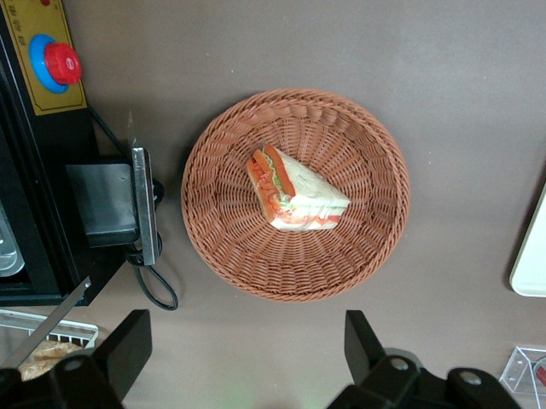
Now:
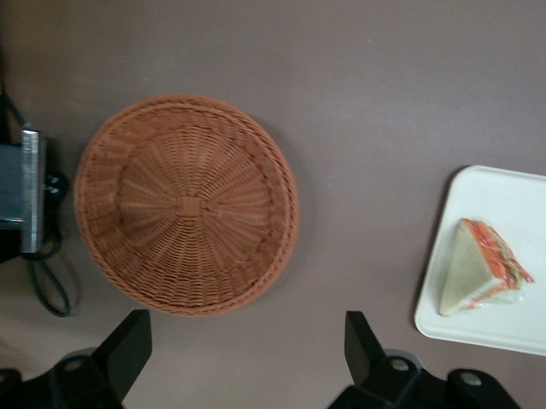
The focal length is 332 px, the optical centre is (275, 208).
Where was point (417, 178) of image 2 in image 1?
[522, 145]
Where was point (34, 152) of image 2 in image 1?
[143, 168]
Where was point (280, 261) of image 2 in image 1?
[390, 244]
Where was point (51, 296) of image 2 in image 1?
[158, 293]
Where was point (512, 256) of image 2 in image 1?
out of view
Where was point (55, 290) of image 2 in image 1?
[160, 287]
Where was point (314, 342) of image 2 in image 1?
[410, 309]
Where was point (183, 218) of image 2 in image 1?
hidden
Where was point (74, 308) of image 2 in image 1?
[180, 302]
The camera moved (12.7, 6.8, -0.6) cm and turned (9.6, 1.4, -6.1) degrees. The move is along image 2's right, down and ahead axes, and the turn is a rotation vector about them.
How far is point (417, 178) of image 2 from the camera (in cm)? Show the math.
In image 1: (522, 145)
Lens distortion: small
Corrected for the turn = (522, 145) rotated by (-9.6, -1.4, 6.1) degrees = (509, 227)
Shift in x = 509 − 417 = 92 px
Pixels from centre = 509 − 275 = 234 px
Depth = (focal length × move right − pixels from centre × move ahead) ÷ shift = (332 × 12.7 − 234 × (-0.6)) ÷ 92 = (4216.4 − (-140.4)) ÷ 92 = 4356.8 ÷ 92 = 47.4 cm
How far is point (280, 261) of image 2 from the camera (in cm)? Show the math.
In image 1: (390, 244)
Lens distortion: small
Corrected for the turn = (390, 244) rotated by (-9.6, -1.4, 6.1) degrees = (377, 313)
Shift in x = 377 − 280 = 97 px
Pixels from centre = 377 − 275 = 102 px
Depth = (focal length × move right − pixels from centre × move ahead) ÷ shift = (332 × 12.7 − 102 × (-0.6)) ÷ 97 = (4216.4 − (-61.2)) ÷ 97 = 4277.6 ÷ 97 = 44.1 cm
